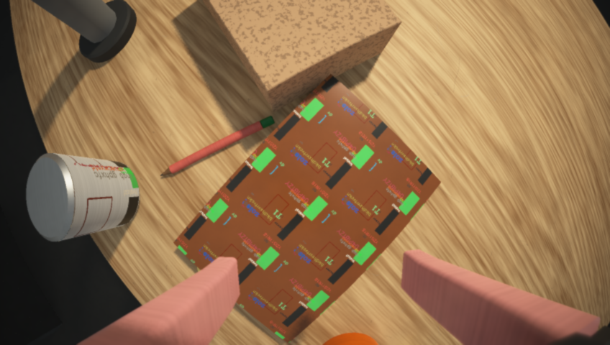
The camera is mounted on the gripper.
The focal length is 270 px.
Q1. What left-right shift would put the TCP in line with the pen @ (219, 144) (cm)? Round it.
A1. left 9 cm

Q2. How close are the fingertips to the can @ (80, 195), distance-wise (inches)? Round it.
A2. approximately 8 in

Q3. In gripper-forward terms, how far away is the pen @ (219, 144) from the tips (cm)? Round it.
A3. approximately 14 cm

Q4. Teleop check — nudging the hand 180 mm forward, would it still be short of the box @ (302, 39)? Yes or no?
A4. no

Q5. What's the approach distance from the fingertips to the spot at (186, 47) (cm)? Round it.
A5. approximately 15 cm

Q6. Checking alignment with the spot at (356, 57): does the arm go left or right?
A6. right

